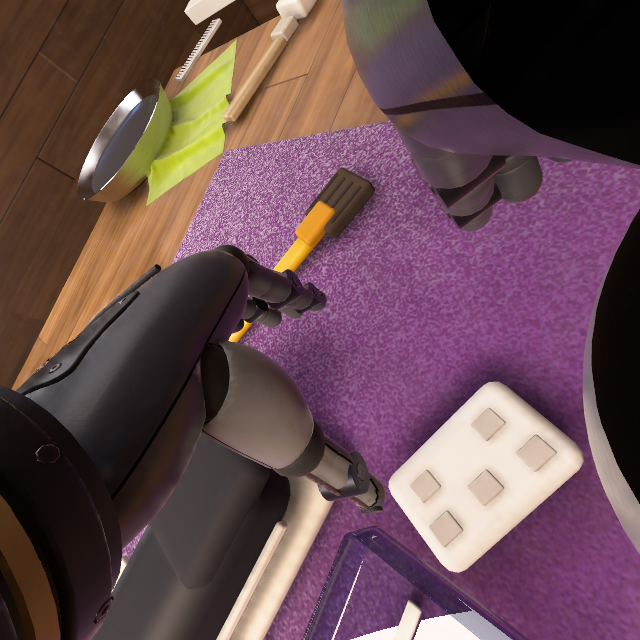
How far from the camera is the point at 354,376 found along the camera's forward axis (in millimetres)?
390

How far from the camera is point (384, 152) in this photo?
48.1cm

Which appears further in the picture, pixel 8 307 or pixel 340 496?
pixel 8 307

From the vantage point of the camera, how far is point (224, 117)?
2.570 feet

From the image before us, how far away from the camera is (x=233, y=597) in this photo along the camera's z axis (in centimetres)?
29.3

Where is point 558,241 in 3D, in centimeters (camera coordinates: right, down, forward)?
(21.8, -7.2, 31.8)

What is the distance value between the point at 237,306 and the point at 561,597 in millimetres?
302

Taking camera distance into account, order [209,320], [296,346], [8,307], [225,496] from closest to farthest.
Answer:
[209,320] < [225,496] < [296,346] < [8,307]

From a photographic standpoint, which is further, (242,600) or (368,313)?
(368,313)

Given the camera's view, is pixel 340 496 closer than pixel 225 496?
Yes

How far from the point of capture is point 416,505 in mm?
270

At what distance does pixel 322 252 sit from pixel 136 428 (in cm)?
43.0

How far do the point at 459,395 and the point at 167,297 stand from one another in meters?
0.291

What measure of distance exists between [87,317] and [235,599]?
0.843 metres

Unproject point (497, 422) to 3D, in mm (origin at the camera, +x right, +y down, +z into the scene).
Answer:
(130, 75, 256)

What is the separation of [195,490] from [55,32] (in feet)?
5.760

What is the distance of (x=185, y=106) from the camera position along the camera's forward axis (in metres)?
1.012

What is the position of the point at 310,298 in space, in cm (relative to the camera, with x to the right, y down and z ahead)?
(-0.5, -1.2, 19.7)

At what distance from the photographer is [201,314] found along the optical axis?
0.330 ft

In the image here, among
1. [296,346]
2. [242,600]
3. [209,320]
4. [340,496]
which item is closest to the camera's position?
[209,320]

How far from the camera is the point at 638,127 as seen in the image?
0.079 ft

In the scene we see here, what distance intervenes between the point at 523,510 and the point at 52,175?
5.716 feet

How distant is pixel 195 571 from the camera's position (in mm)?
262
